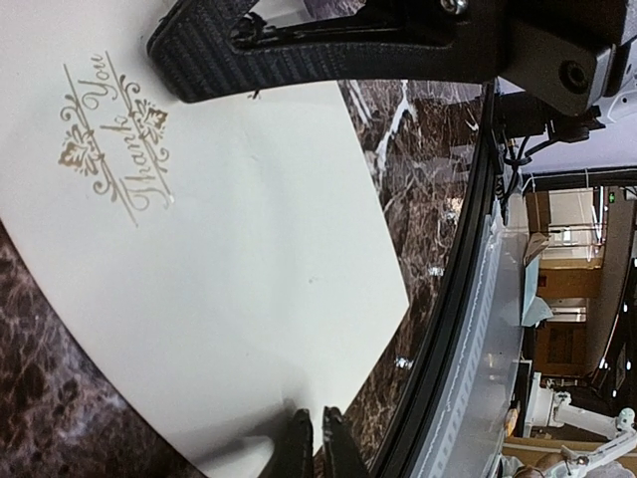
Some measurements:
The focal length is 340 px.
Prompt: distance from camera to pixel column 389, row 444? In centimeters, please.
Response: 14.1cm.

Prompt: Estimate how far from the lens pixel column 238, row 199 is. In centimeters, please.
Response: 8.0cm.

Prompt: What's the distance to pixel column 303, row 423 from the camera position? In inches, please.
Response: 3.2in.

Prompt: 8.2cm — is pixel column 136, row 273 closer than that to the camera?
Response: Yes.

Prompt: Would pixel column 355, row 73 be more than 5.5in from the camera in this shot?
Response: No.

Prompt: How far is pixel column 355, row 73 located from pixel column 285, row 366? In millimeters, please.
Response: 77mm.

